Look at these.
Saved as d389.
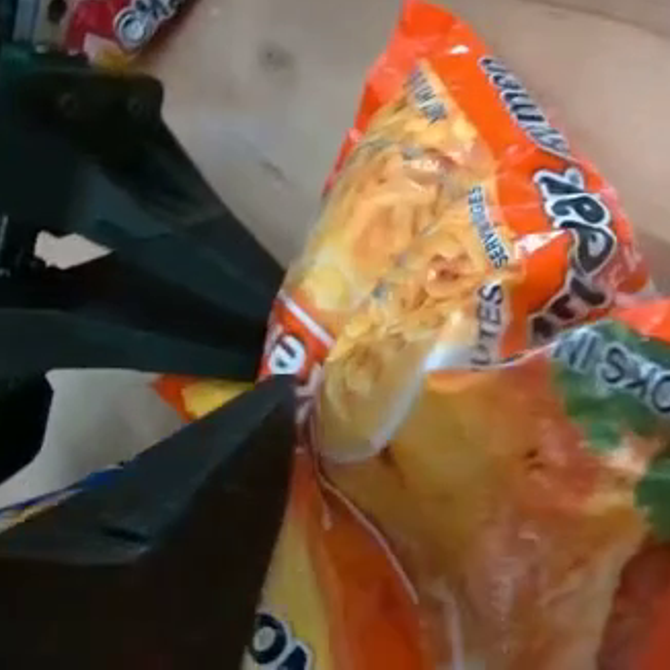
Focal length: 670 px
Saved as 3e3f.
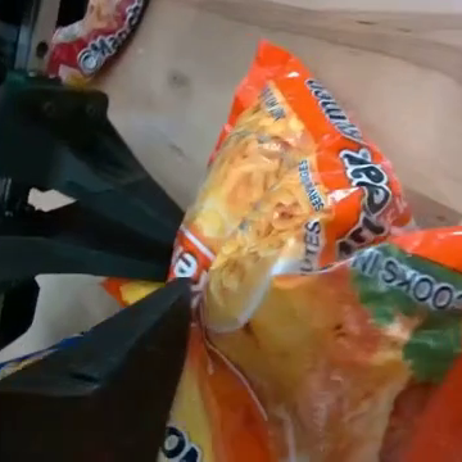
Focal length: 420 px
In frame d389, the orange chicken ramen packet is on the right.
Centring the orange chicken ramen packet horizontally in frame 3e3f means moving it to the left.
